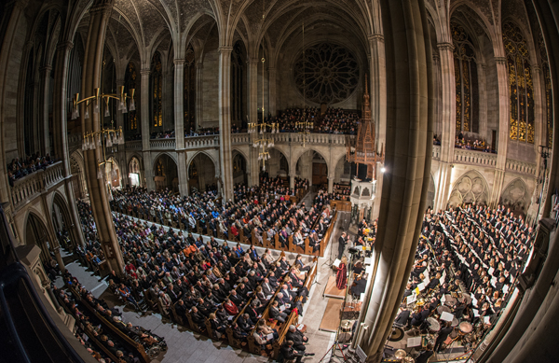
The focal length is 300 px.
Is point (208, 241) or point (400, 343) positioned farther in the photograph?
point (208, 241)

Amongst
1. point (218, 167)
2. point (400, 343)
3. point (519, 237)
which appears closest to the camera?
point (400, 343)

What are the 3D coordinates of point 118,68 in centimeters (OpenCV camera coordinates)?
(-1299, -912, 2436)

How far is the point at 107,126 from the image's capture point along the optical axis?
82.7 feet

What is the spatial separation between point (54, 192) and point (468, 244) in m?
18.1

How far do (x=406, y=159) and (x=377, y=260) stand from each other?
2336 millimetres

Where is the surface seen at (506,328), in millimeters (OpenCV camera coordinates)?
(3253, 2098, 4320)

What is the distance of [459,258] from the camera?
11.7m

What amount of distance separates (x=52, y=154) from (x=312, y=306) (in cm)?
1549

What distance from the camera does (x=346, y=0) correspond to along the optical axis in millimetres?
20297

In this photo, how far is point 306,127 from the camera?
2486 centimetres

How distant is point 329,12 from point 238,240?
66.8ft

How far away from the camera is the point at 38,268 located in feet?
24.3

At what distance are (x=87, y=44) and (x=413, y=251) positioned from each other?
42.2 ft

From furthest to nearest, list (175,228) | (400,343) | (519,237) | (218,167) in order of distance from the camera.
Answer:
(218,167), (175,228), (519,237), (400,343)

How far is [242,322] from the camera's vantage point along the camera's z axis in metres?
8.82

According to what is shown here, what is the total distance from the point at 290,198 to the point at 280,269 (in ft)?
34.2

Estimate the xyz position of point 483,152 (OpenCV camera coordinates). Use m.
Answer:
(11.51, -1.63, 17.03)

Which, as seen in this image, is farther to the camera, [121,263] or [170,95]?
[170,95]

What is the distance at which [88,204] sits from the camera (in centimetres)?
2075

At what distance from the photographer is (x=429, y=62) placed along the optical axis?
18.8ft

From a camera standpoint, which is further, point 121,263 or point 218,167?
point 218,167

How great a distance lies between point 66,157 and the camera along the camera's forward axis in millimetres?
15508
